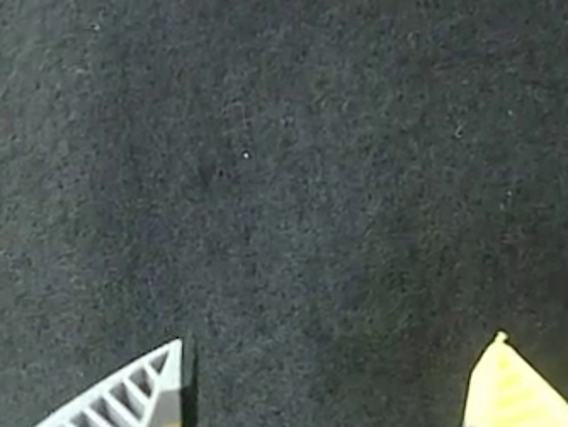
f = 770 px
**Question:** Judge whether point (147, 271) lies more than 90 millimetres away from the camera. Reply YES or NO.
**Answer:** YES

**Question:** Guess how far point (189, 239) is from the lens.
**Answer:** 163 millimetres

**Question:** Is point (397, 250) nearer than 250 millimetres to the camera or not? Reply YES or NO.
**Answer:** YES

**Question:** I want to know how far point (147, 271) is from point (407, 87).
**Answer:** 66 millimetres

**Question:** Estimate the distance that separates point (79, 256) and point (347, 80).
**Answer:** 70 millimetres

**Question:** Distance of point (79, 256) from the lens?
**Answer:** 170 millimetres

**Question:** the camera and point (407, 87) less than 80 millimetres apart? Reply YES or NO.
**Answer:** NO

